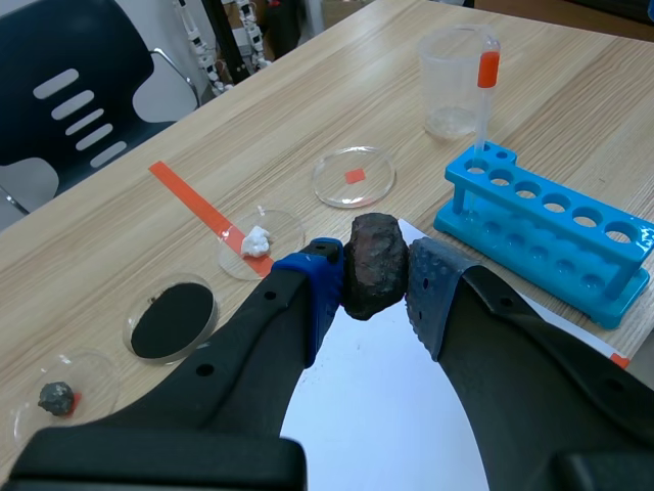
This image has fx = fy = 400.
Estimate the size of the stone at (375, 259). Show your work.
Physical size ≈ 3.4 cm
Endpoints: (374, 313), (377, 213)
Size in pixels = √((377 - 374)² + (313 - 213)²) = 100 px
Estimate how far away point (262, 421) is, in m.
0.088
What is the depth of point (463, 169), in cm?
31.9
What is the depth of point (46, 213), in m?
0.512
